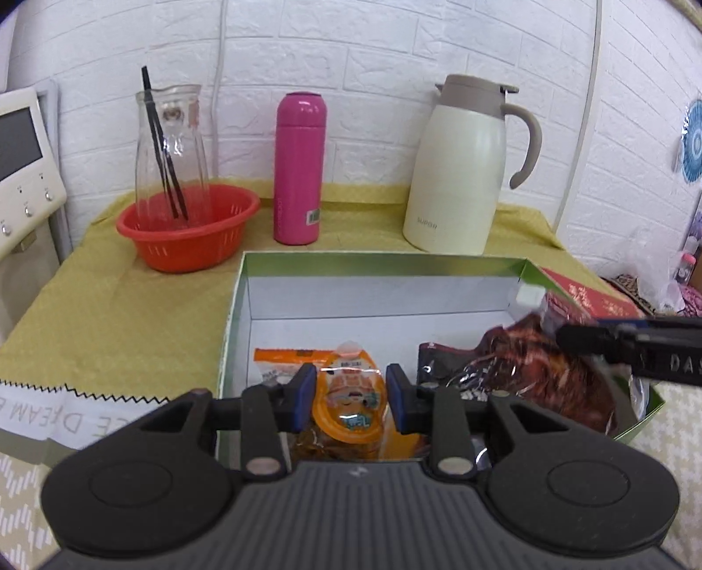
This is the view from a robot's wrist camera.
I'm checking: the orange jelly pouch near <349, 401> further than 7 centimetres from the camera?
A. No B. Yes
B
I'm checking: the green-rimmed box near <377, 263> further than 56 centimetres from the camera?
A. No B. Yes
A
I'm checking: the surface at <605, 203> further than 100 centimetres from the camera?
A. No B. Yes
A
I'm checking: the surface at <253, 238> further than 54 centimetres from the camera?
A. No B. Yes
A
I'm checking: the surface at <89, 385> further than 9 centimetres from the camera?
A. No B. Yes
B
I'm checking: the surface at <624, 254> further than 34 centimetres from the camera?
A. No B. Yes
B
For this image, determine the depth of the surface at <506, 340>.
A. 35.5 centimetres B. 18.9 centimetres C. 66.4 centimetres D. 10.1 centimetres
B
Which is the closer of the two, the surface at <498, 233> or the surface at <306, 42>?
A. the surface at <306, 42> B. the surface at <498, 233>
A
